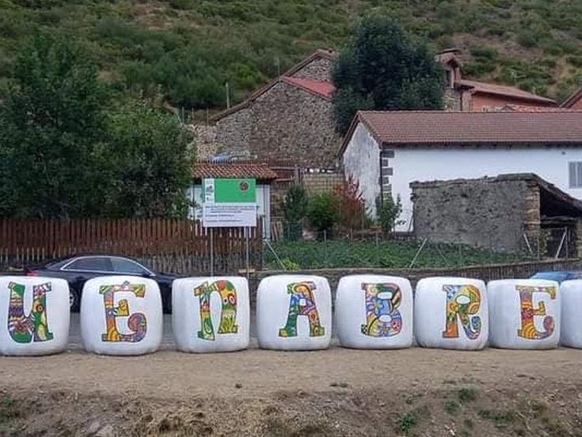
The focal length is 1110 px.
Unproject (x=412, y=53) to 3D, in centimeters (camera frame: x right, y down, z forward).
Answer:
(571, -772, 5220)

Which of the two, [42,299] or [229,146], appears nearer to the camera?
[42,299]

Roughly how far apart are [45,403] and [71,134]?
1586 centimetres

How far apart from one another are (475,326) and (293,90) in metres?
37.9

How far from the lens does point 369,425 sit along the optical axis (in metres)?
12.9

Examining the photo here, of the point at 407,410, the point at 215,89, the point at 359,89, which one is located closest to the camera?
the point at 407,410

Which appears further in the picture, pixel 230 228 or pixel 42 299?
pixel 230 228

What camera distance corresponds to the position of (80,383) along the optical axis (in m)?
13.4

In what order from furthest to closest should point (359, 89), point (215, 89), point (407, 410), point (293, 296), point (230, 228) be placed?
point (215, 89)
point (359, 89)
point (230, 228)
point (293, 296)
point (407, 410)

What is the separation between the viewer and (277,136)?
5355cm

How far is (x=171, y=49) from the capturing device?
73157mm

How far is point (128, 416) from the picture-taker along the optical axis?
40.7ft

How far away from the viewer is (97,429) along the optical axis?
12.2 m

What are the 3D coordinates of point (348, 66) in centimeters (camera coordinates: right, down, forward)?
(267, -709, 5183)

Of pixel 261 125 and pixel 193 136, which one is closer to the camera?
pixel 193 136

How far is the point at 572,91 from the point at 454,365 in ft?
203

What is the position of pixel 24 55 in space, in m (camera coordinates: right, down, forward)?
(-6.90, -4.22, 28.65)

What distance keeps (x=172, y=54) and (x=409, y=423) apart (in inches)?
2331

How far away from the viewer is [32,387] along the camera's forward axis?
13226 millimetres

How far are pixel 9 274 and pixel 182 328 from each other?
43.0ft

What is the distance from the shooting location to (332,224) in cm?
4019

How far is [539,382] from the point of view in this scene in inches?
574

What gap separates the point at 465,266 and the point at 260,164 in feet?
45.2
